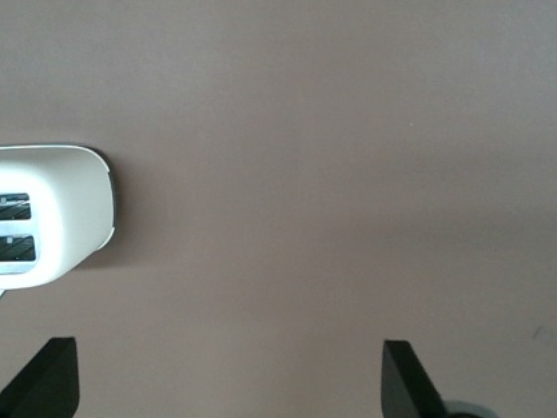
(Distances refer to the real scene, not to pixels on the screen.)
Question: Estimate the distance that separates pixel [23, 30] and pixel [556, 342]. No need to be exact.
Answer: 78 cm

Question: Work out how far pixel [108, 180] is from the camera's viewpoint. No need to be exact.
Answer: 63 cm

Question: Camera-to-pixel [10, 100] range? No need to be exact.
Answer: 63 cm

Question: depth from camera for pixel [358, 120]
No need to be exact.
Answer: 63 cm

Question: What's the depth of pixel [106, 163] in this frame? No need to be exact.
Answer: 64 cm

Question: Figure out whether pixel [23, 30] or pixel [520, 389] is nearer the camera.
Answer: Pixel [23, 30]

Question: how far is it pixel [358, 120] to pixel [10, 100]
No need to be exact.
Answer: 43 cm

